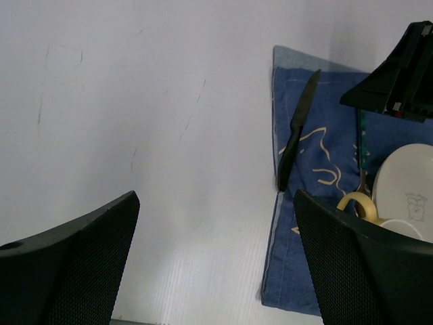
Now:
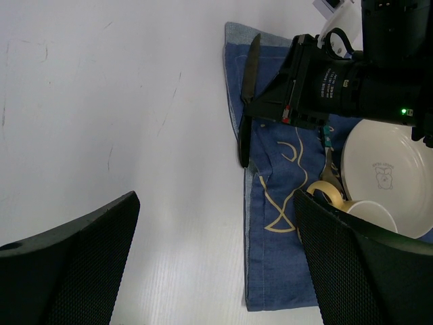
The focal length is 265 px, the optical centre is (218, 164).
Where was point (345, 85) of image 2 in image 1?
moved
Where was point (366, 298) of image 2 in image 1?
on the gripper
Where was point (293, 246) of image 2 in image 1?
hidden
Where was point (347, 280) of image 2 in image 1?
on the gripper
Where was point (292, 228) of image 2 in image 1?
hidden
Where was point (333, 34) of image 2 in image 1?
moved
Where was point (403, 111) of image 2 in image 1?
moved
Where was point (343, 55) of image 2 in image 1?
moved
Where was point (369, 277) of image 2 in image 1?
on the gripper
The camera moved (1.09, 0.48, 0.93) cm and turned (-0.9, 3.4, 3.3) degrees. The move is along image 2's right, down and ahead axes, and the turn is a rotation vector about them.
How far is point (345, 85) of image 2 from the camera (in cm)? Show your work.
Same point in image 1: it moved, so can't triangulate
Depth ≈ 23.9 cm
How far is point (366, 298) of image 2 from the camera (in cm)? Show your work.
Same point in image 1: it moves with the camera, so can't triangulate
Depth ≈ 7.8 cm
